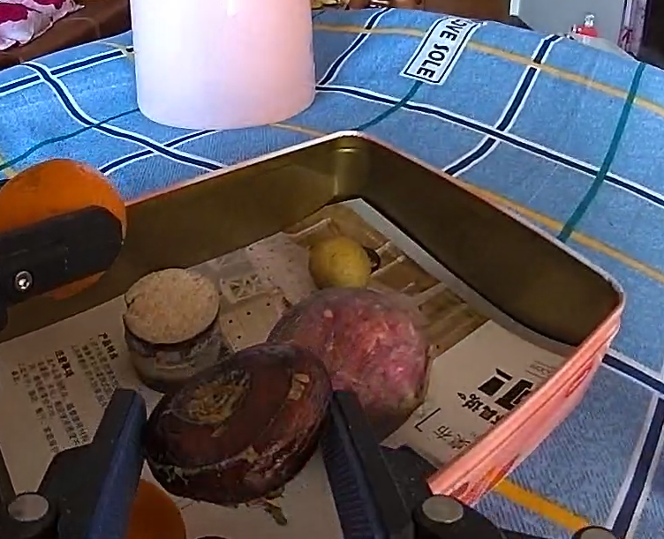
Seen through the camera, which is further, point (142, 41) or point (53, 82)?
point (53, 82)

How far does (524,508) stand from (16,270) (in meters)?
0.16

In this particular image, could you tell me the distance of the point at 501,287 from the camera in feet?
0.70

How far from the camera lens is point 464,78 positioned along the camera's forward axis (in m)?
0.39

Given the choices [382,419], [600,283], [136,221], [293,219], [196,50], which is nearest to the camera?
[382,419]

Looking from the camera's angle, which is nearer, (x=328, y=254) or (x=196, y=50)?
(x=328, y=254)

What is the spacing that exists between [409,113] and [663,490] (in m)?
0.30

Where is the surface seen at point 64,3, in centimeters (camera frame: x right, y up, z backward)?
(-138.0, 145.4, -241.3)

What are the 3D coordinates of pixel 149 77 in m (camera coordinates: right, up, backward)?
(-0.125, 0.137, -0.352)

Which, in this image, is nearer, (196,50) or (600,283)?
(600,283)

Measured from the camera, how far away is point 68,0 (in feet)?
8.04

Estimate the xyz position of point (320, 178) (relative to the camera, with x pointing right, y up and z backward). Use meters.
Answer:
(-0.005, 0.042, -0.253)

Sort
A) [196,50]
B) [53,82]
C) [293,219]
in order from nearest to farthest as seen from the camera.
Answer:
[293,219] → [196,50] → [53,82]

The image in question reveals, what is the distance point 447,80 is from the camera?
1.281 feet

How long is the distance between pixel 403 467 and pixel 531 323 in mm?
134

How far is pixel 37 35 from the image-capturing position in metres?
2.06

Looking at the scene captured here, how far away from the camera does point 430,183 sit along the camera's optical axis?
0.22 m

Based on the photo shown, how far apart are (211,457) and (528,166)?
0.29 meters

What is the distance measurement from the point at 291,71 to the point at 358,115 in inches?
2.22

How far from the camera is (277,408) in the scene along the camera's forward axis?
0.334 feet

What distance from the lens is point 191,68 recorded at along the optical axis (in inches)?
13.12

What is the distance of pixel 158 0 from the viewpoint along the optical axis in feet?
1.03

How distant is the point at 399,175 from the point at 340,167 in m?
0.03
